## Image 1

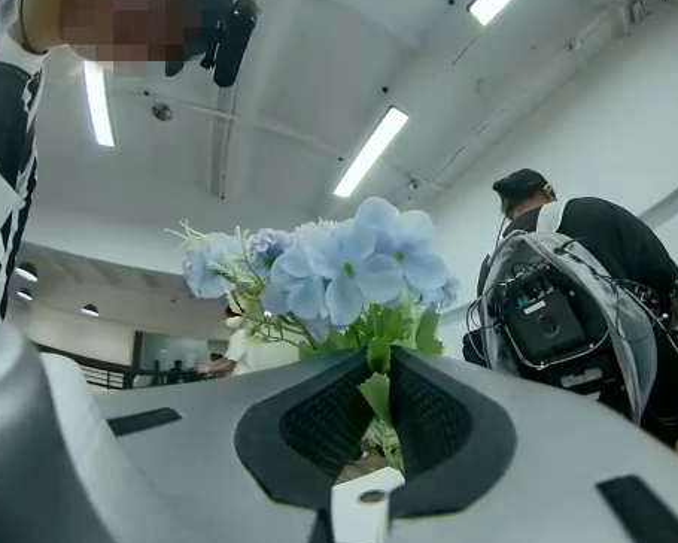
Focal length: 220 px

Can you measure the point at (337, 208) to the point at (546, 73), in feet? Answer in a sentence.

The direct distance between the point at (337, 208) and the point at (546, 73) works out to 10.3 ft.

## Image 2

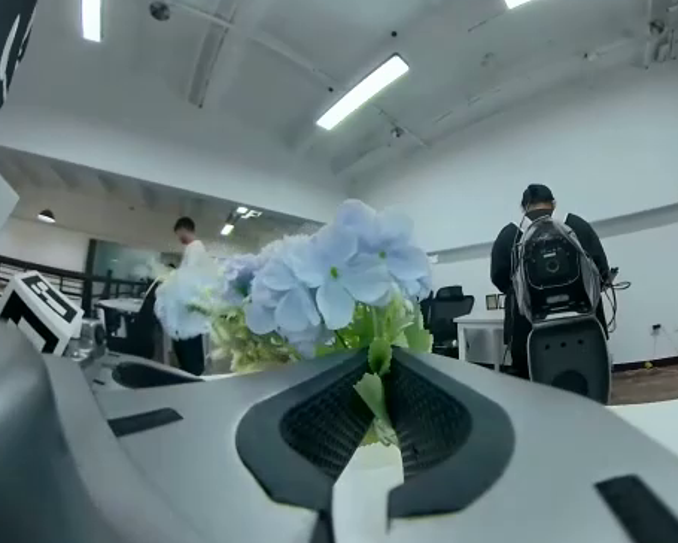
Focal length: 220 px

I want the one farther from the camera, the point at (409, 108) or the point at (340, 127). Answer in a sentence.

Comparing the point at (340, 127) and the point at (409, 108), the more distant object is the point at (340, 127).

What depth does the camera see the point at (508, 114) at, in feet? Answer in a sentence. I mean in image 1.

From where the picture was taken, the point at (508, 114) is about 5.3 ft away.

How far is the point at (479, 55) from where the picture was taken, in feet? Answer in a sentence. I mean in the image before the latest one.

The z-distance from the camera to the point at (479, 55) is 4.1 ft.

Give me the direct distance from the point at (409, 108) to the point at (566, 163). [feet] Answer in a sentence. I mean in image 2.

The direct distance between the point at (409, 108) and the point at (566, 163) works out to 6.4 ft.

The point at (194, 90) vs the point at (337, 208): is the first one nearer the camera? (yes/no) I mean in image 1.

Yes.

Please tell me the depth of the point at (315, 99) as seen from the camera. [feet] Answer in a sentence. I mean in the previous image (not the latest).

The scene depth at the point at (315, 99) is 6.3 ft.

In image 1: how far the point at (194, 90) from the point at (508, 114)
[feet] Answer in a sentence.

The straight-line distance between the point at (194, 90) and the point at (508, 114) is 11.1 ft.

